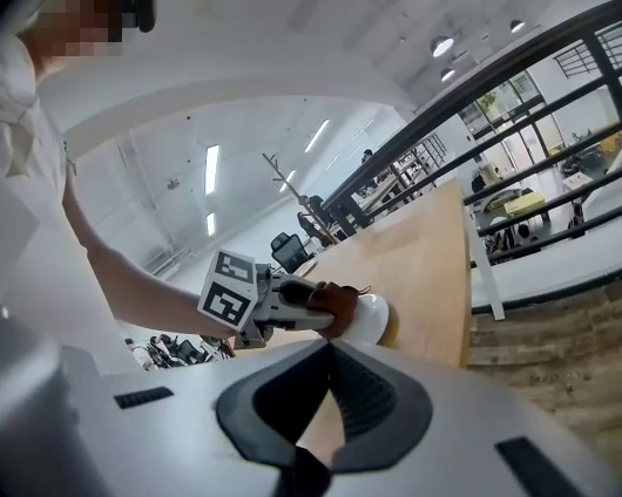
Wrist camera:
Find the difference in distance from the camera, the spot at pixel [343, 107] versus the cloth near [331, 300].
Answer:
4.00 m
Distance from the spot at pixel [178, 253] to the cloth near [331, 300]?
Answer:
5.46 m
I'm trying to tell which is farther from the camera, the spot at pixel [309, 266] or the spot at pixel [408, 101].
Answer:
the spot at pixel [408, 101]
